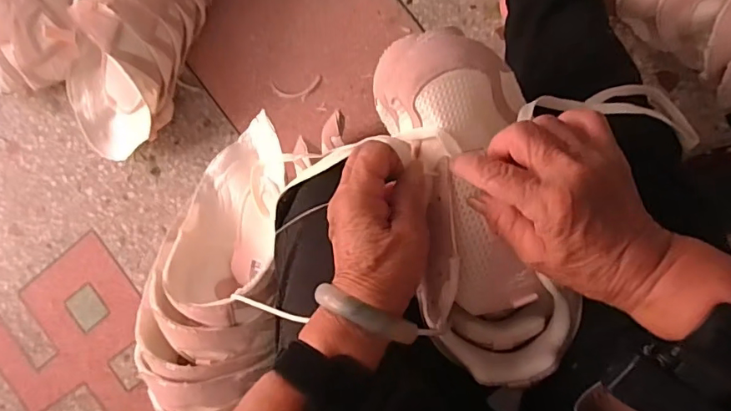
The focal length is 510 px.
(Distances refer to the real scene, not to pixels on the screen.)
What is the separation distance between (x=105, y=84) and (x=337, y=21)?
0.356 m

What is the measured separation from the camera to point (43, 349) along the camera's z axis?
846mm

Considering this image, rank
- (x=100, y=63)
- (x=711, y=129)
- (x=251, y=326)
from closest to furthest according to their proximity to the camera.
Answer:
1. (x=251, y=326)
2. (x=711, y=129)
3. (x=100, y=63)

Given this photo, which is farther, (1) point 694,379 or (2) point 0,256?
(2) point 0,256

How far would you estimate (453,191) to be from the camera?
334mm

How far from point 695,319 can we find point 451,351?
0.493ft

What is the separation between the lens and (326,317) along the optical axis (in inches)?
11.27

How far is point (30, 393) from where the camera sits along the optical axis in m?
0.861

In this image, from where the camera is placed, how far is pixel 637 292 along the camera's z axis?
10.70 inches

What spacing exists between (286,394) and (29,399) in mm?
828

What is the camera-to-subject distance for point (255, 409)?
0.266 metres

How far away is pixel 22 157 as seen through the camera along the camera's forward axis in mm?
840

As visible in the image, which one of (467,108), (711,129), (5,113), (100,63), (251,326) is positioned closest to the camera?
(467,108)

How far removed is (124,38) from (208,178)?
0.239 meters

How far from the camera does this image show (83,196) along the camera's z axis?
0.822 meters

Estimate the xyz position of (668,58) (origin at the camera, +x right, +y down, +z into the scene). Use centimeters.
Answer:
(39.8, -19.2, 66.4)

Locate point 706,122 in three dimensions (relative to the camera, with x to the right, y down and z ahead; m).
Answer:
(0.452, -0.110, 0.671)

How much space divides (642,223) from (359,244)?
0.524ft

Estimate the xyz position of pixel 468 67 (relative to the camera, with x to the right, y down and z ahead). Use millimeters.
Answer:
(70, -93, 343)

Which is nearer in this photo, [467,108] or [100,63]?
[467,108]

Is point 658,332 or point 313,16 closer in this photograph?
point 658,332

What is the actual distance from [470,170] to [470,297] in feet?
0.304

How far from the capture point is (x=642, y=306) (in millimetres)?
274
